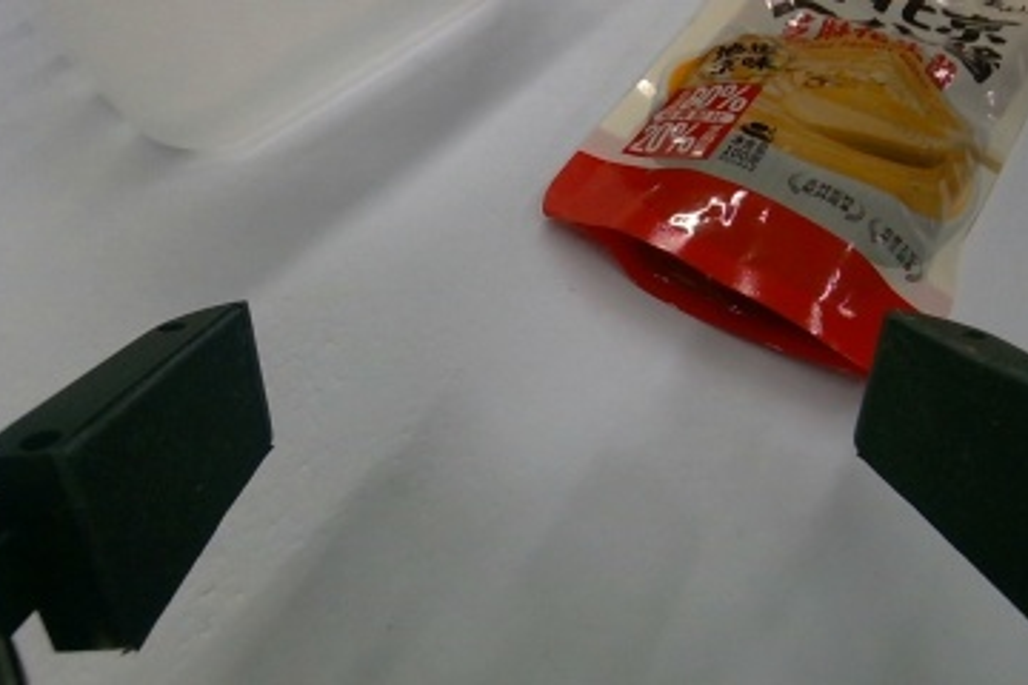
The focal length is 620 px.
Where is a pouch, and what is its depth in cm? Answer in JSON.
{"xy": [772, 249], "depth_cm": 12.5}
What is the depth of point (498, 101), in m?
0.173
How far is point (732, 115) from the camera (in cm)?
14.1
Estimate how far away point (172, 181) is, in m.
0.161
